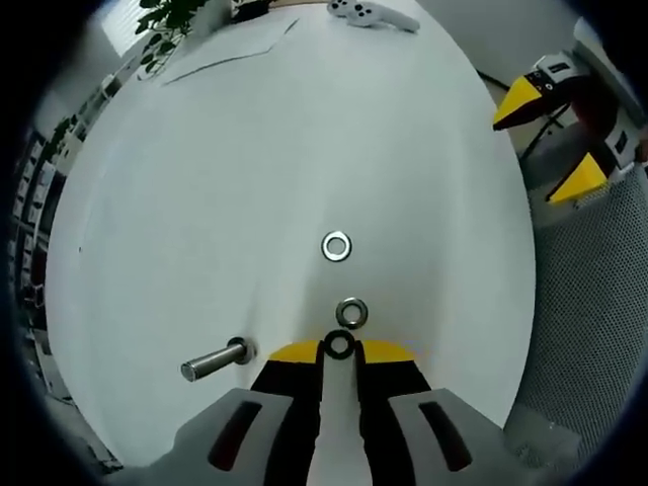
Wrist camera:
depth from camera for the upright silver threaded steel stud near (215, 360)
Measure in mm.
About 82mm.

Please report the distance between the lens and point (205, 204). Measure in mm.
About 148mm.

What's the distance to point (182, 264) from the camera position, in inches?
About 5.4in.

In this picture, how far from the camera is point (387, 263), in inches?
About 5.2in.

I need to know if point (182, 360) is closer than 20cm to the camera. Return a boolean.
True

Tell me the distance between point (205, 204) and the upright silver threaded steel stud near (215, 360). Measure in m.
About 0.121m.

